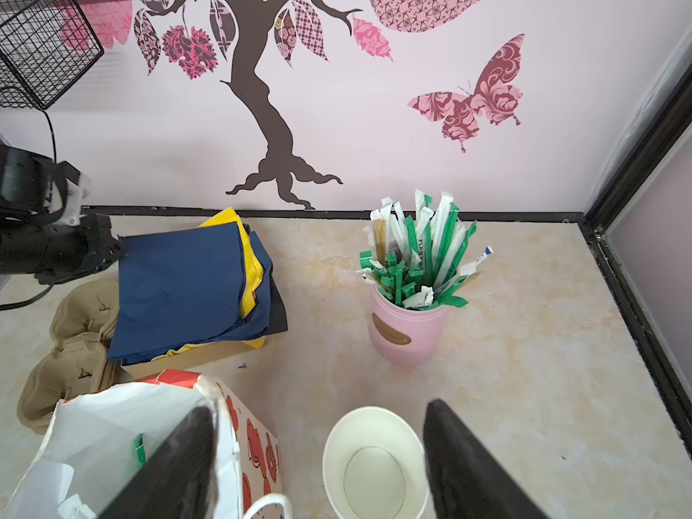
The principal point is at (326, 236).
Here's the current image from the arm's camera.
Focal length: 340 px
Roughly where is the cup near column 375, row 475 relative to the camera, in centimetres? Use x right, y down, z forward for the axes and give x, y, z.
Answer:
(6.1, 23.9, 34.7)
